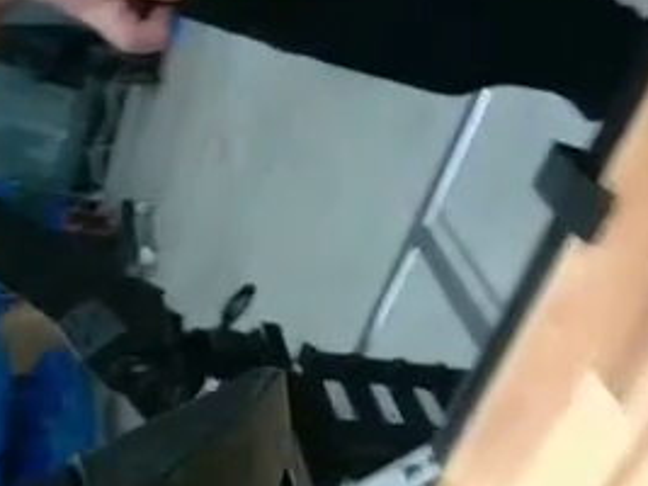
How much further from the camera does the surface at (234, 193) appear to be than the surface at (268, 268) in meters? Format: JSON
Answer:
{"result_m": 0.59}
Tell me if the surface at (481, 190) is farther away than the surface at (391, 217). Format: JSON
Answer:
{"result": false}
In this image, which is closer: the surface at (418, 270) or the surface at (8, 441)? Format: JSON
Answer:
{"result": "surface at (418, 270)"}
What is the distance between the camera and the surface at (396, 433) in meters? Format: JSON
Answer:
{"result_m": 0.61}
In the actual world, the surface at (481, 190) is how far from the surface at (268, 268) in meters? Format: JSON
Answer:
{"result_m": 1.55}
